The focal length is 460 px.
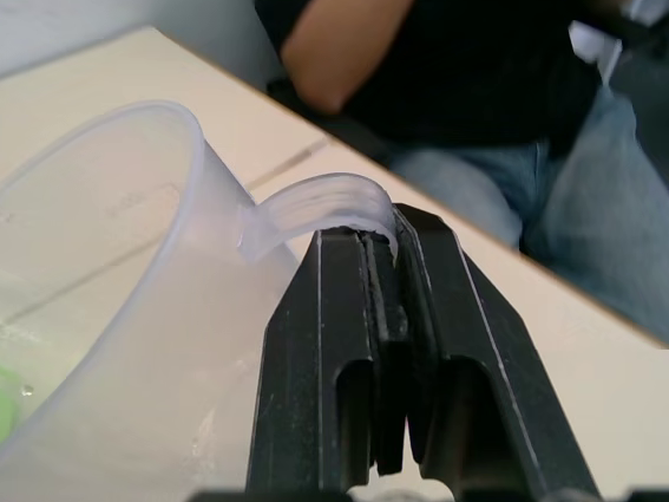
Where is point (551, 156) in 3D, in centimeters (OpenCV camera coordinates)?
(31.7, -13.8, 67.5)

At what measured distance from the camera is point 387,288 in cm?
6.8

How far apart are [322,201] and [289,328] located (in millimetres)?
31

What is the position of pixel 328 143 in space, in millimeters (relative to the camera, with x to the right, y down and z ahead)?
(-6, -98, 423)

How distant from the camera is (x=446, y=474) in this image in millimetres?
64

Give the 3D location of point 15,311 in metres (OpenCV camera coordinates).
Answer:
(-0.111, 0.021, 0.159)

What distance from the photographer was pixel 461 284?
6.5 cm

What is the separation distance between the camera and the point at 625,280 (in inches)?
21.63

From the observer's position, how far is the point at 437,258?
69 mm

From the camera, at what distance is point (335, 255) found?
0.070 metres

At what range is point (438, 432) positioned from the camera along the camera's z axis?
62 millimetres

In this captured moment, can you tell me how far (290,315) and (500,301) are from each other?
29 mm

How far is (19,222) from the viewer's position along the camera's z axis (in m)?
0.145

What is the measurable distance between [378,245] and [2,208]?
130 mm

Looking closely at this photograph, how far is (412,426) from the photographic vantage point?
65 mm

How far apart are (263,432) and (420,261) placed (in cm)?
3.2
